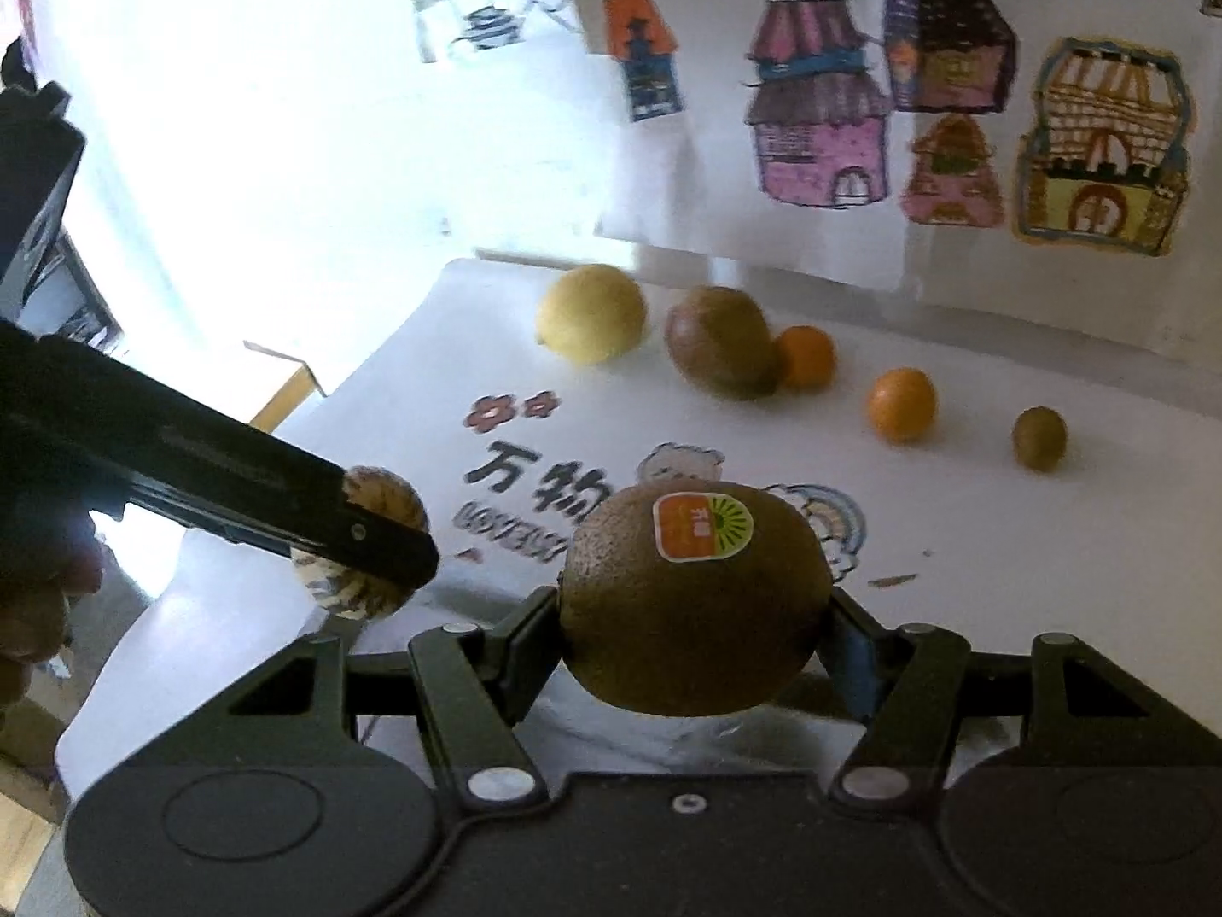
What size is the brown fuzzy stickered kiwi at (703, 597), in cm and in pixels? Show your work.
Actual size ≈ 5.4 cm
Opposite edges: (561, 597), (829, 597)
Apparent size = 829 − 561 = 268 px
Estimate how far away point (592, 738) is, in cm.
21.6
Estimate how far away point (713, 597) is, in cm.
11.5
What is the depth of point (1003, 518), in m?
0.26
